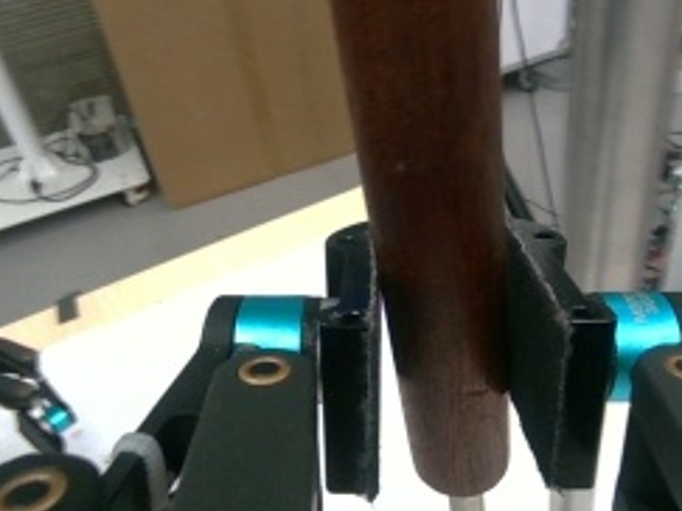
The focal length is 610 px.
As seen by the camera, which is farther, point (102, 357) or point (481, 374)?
point (102, 357)

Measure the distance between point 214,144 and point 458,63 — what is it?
2.02 meters

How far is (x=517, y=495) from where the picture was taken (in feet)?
1.37

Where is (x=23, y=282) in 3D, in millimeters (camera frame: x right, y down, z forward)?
(-942, 79, 1869)

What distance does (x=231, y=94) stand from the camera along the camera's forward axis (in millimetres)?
1946

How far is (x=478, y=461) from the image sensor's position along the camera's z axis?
0.350 feet

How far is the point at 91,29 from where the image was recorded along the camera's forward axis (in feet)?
7.80

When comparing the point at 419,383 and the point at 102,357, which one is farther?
the point at 102,357

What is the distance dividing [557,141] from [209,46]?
3.976 ft

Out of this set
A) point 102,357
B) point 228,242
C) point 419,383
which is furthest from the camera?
point 228,242

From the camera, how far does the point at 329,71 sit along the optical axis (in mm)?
2041

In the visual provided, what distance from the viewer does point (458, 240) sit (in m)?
0.08

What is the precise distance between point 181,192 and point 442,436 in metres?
2.04

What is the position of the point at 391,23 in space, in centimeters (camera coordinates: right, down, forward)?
(0.6, -2.6, 6.7)

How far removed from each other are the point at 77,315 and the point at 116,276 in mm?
1178

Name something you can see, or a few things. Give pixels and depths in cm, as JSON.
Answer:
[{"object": "dark wooden handle", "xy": [428, 195], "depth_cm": 7.8}]

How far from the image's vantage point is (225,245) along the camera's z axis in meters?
0.75

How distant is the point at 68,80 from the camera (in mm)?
2427
